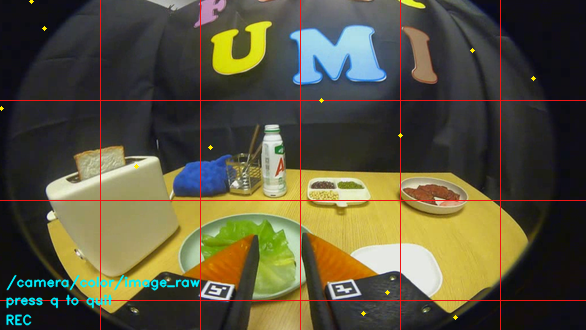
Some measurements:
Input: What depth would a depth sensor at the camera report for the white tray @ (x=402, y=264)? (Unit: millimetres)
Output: 209
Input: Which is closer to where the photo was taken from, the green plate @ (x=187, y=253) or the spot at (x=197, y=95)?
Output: green plate @ (x=187, y=253)
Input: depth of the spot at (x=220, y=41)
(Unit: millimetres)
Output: 654
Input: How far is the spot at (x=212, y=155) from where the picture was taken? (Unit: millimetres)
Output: 804
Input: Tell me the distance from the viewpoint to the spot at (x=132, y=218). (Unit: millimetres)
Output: 186
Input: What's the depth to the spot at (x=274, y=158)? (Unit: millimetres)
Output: 451
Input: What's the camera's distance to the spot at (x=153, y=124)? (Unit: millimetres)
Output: 842
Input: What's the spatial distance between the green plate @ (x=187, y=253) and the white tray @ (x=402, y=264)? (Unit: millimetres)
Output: 325
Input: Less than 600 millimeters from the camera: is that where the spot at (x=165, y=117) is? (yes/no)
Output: no
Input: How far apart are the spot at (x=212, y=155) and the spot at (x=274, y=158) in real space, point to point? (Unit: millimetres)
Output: 481
